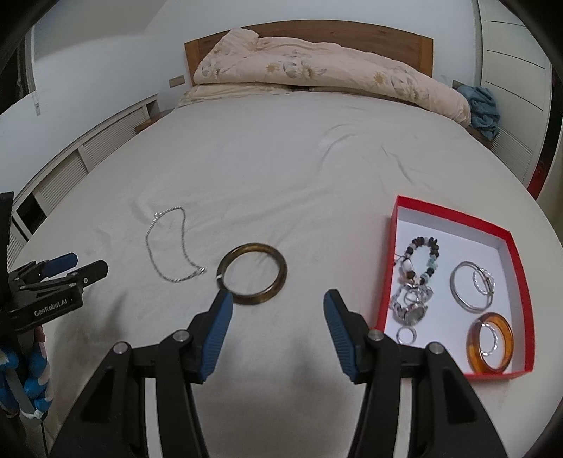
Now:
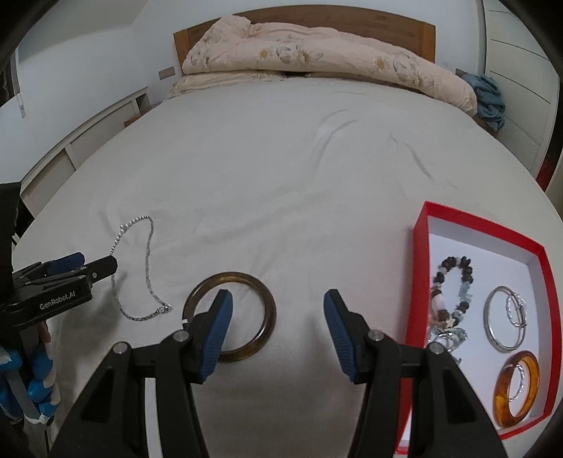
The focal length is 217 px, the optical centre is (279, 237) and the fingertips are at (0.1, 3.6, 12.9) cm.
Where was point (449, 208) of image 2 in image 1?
[418, 200]
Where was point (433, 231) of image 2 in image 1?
[403, 218]
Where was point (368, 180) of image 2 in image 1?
[358, 182]
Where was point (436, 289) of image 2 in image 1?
[405, 257]
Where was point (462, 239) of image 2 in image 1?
[432, 225]
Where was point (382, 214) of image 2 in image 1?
[366, 207]
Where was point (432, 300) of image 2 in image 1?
[402, 265]
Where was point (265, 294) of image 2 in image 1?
[279, 258]
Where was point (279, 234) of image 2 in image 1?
[289, 218]
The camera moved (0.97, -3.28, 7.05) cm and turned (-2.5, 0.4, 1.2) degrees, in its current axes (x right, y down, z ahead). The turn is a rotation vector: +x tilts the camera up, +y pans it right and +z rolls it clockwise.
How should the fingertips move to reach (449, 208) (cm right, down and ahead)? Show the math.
Match in image 1: (418, 200)
Lens distortion: too large to triangulate
Depth ≈ 15.8 cm
Right of the camera ≈ 16.2 cm
Down from the camera ≈ -2.8 cm
From the fingertips = (right, down, depth) - fingertips = (16.2, -2.8, 15.8) - (0.1, 3.6, 12.9) = (16.1, -6.4, 2.9) cm
Between the fingers? no
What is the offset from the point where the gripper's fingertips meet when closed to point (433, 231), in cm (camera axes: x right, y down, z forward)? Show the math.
Match in image 1: (403, 218)
Lens distortion: too large to triangulate
Depth ≈ 18.1 cm
Right of the camera ≈ 15.8 cm
Down from the camera ≈ -0.6 cm
From the fingertips = (right, down, depth) - fingertips = (15.8, -0.6, 18.1) - (0.1, 3.6, 12.9) = (15.7, -4.2, 5.2) cm
Between the fingers? no
